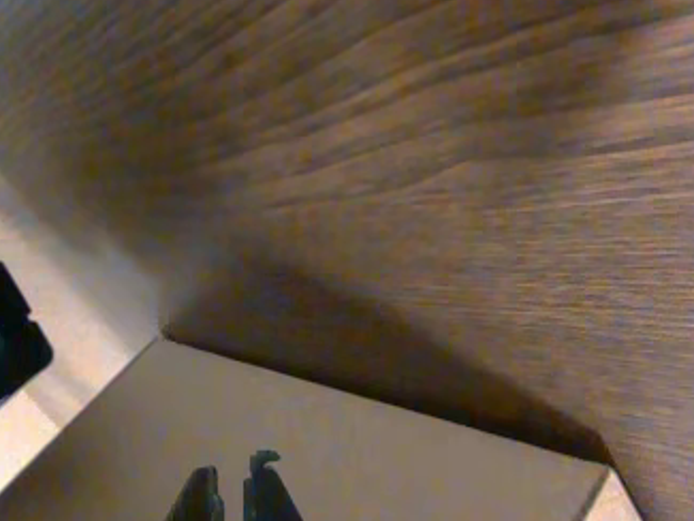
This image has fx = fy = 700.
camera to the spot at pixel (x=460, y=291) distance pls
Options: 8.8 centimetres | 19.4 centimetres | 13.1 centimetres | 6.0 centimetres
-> 13.1 centimetres
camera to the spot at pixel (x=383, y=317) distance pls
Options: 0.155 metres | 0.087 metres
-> 0.155 metres
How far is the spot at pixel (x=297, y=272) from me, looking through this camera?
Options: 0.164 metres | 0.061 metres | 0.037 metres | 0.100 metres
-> 0.164 metres
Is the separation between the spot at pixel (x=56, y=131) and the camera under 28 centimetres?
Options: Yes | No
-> Yes
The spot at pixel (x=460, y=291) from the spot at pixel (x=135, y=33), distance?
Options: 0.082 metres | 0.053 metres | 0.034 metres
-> 0.082 metres
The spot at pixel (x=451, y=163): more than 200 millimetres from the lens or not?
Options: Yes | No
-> No
